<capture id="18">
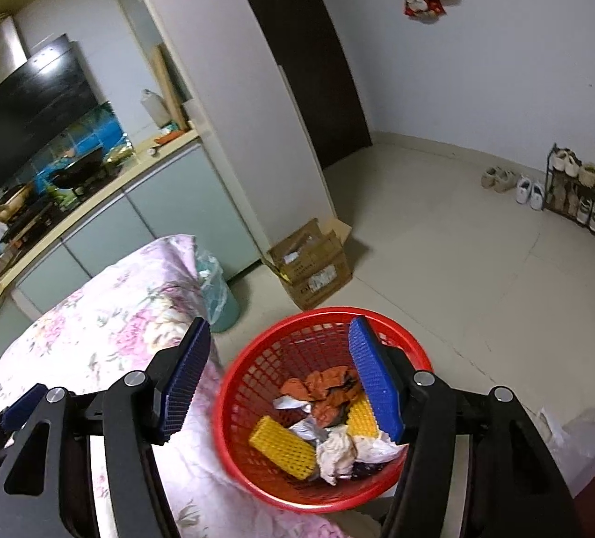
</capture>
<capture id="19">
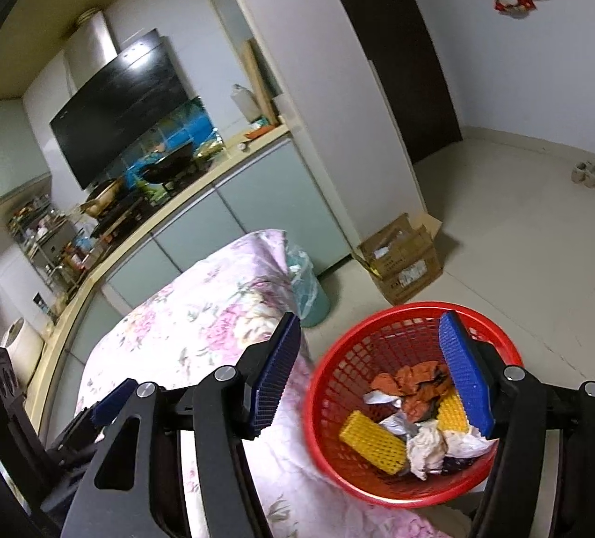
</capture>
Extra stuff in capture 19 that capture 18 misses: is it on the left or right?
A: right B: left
B: left
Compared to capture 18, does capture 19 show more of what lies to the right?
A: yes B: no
B: no
